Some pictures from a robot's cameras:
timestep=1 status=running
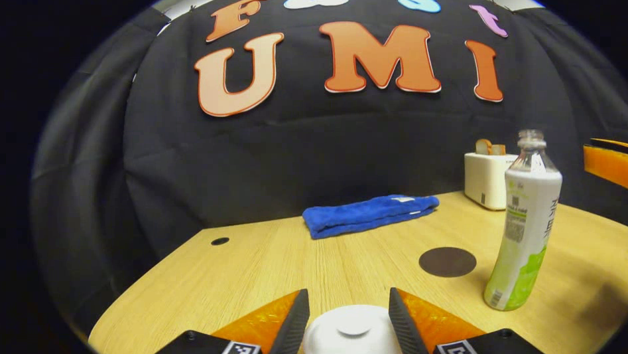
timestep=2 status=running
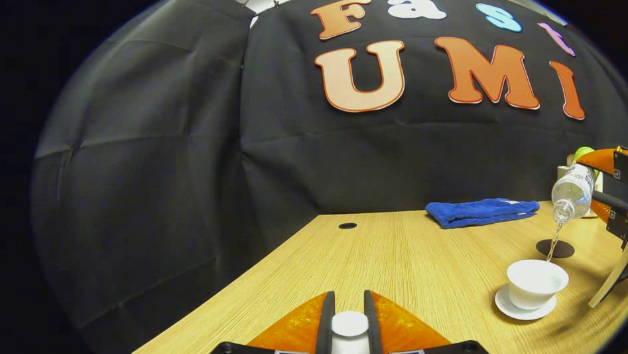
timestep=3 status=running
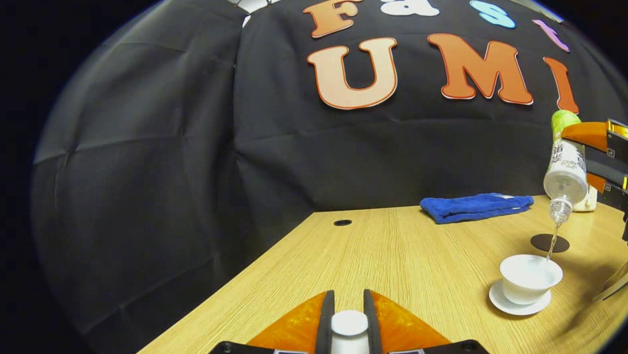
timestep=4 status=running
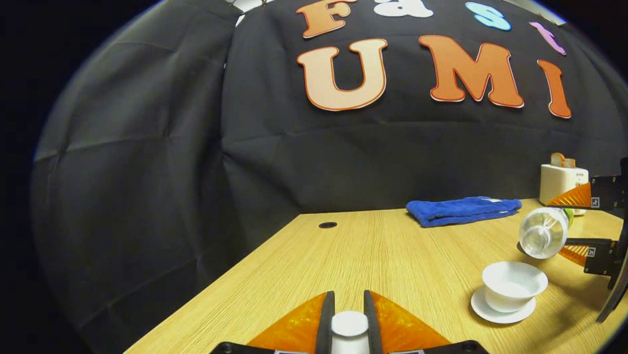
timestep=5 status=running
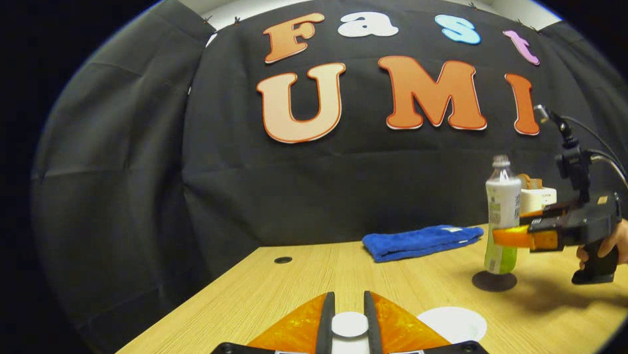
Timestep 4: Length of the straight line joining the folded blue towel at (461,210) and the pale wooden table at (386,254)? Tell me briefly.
Estimated: 27.3 cm.
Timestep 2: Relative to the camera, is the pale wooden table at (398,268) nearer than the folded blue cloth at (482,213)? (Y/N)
Y.
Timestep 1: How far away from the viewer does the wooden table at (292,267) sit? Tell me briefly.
Looks like 34.8 cm.
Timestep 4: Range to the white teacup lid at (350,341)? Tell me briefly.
I'd estimate 7.4 cm.
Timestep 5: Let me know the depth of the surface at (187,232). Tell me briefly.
Roughly 61.3 cm.
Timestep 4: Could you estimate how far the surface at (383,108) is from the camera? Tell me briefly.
Close to 60.8 cm.
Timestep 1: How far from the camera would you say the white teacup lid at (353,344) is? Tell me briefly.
It's 9.6 cm away.
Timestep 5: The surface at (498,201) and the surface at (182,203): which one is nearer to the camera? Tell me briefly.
The surface at (498,201) is closer.
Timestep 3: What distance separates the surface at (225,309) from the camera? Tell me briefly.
It's about 23.1 cm away.
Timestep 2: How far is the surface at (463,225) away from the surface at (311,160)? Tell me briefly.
It's about 51.3 cm.
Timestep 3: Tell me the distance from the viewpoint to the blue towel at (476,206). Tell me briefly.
Maybe 44.0 cm.
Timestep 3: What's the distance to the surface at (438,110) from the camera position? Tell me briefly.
55.5 cm from the camera.
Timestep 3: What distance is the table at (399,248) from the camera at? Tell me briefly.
Depth: 38.0 cm.
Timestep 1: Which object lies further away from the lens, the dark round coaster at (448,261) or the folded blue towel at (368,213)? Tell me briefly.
The folded blue towel is farther.
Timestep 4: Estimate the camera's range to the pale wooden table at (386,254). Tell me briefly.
I'd say 37.1 cm.
